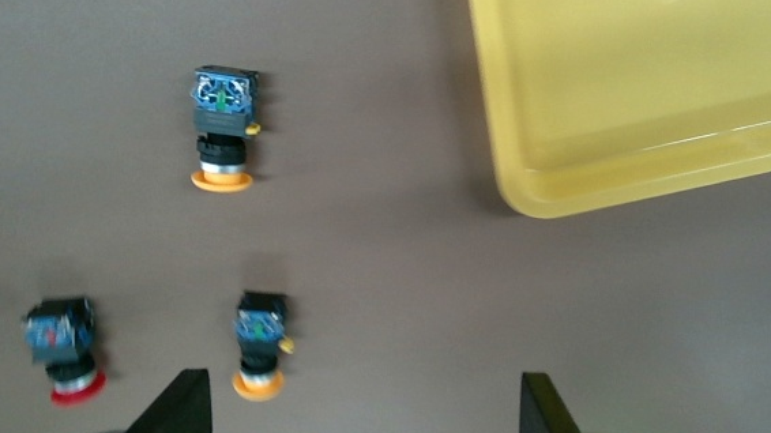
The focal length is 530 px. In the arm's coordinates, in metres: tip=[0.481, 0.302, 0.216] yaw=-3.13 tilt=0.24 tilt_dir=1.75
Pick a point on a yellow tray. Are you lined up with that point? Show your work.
Yellow tray: at (655, 3)
Going straight down, the gripper lands at: (374, 166)
Error right in the picture ~ 0.189 m
Error up in the picture ~ 0.110 m
Picture right, in the arm's axes = (cos(yaw), sin(yaw)) = (cos(-3.13), sin(-3.13)) = (-1.000, -0.012)
Picture up, in the arm's axes = (-sin(yaw), cos(yaw)) = (0.012, -1.000)
Move = error right * picture right + error up * picture up = 0.189 * (-1.000, -0.012) + 0.110 * (0.012, -1.000) = (-0.188, -0.112) m
New position = tip + move = (0.481, 0.302) + (-0.188, -0.112) = (0.293, 0.190) m
Distance to move = sqrt((-0.188)**2 + (-0.112)**2) = 0.219 m
Lined up (within 0.02 m)? 0.219 >= 0.02, so no
